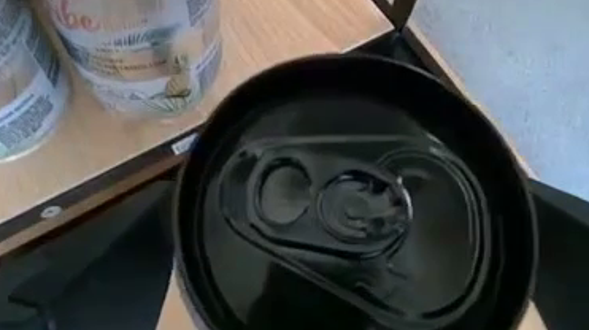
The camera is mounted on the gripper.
Query: The canned beverage at (354, 219), left or right of the fingertips, and how much (m)?
Result: right: 0.002 meters
